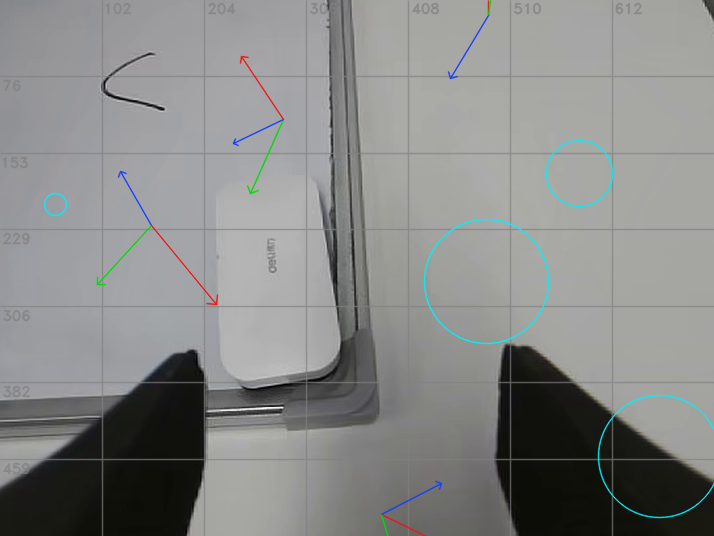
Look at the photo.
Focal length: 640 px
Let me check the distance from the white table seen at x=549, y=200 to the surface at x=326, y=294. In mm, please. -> 161 millimetres
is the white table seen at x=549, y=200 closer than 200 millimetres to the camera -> no
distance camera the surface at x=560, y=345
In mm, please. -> 350 millimetres
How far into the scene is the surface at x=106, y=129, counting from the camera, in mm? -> 450 millimetres
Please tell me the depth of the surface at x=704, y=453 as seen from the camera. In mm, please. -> 316 millimetres
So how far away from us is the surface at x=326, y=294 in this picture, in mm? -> 346 millimetres
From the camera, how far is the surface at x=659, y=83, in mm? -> 462 millimetres
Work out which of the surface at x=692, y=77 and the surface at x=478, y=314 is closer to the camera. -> the surface at x=478, y=314
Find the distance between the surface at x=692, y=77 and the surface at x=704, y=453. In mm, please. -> 280 millimetres
